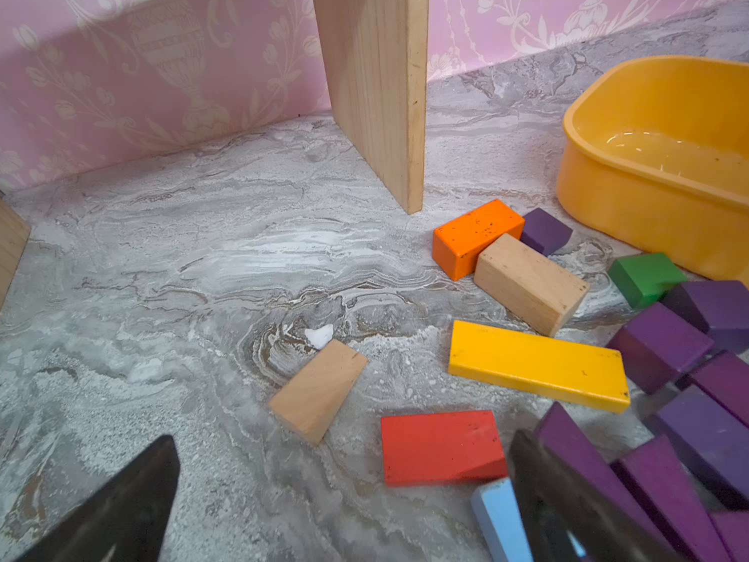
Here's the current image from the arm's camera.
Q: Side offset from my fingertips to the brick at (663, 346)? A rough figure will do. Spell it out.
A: Seventeen centimetres right
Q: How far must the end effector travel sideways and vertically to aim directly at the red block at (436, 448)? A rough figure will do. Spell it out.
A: Five centimetres right, then seven centimetres down
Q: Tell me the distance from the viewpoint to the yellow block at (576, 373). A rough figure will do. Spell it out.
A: Nineteen centimetres
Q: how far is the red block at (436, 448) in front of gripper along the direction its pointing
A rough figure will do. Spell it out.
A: Five centimetres
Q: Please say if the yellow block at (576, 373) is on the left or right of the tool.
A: Right
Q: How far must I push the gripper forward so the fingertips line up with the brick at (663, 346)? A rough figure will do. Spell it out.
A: Seven centimetres
